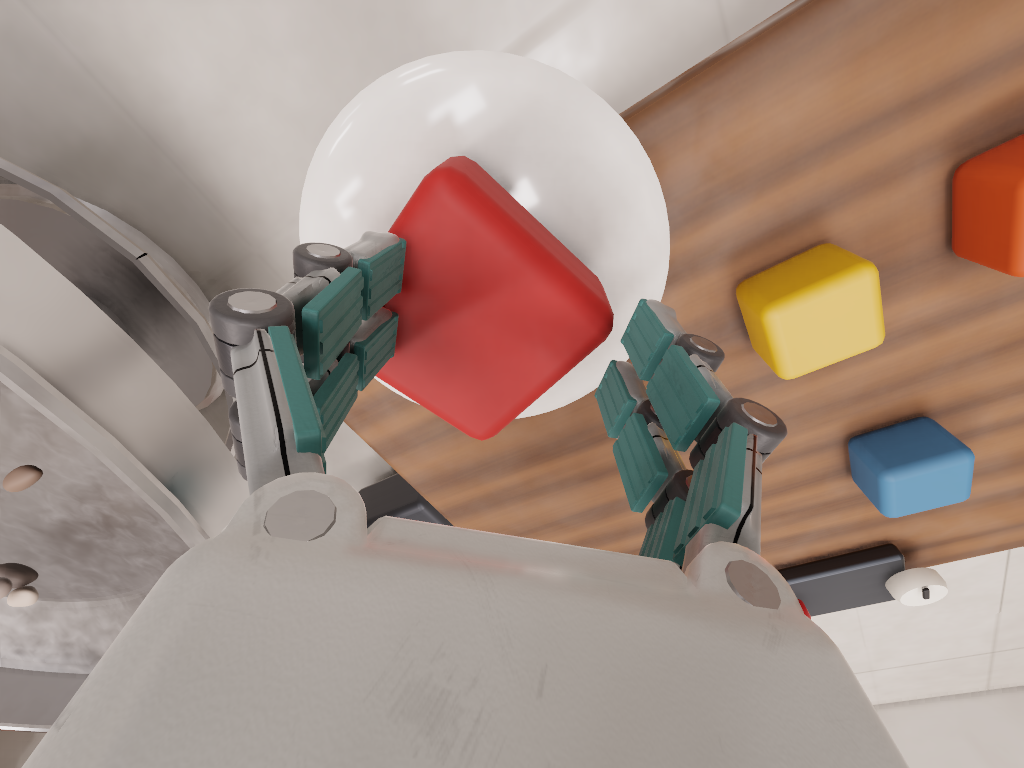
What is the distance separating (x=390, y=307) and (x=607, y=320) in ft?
0.272

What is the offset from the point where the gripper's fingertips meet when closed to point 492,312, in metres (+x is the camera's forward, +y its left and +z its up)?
(0.004, 0.006, 0.011)

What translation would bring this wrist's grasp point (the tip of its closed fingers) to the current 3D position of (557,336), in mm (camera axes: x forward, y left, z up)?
(9, -19, 3)

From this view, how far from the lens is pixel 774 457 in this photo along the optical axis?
35.7 centimetres

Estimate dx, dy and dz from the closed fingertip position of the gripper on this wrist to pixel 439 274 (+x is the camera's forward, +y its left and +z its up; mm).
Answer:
(-3, 24, 23)

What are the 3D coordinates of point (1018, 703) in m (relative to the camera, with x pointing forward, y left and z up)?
(2.453, -3.060, -1.930)

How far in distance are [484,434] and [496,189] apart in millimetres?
103

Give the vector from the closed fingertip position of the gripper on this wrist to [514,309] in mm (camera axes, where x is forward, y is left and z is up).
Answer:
(3, -3, 12)

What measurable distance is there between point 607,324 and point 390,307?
0.083 m

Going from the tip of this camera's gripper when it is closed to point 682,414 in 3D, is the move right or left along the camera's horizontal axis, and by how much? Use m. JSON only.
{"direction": "right", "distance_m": 0.048}

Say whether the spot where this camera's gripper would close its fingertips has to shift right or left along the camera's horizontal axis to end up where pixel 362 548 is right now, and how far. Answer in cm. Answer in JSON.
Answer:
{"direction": "left", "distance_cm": 1.6}

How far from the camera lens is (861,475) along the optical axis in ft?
1.102

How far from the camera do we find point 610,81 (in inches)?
34.06

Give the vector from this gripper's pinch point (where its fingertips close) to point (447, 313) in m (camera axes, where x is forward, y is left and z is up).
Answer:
(0.005, 0.023, 0.011)

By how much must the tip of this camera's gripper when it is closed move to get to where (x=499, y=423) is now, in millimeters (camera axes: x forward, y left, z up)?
(37, 4, -34)

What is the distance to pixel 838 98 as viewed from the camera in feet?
0.689

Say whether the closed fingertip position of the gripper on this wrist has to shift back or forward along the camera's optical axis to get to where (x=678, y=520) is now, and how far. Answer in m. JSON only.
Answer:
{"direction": "back", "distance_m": 0.043}

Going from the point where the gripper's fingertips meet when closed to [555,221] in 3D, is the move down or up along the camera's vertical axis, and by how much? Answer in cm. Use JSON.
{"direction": "up", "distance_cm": 5.7}

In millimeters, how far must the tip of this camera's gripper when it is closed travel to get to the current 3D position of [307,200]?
117

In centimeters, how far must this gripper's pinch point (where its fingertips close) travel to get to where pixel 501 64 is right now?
10.4
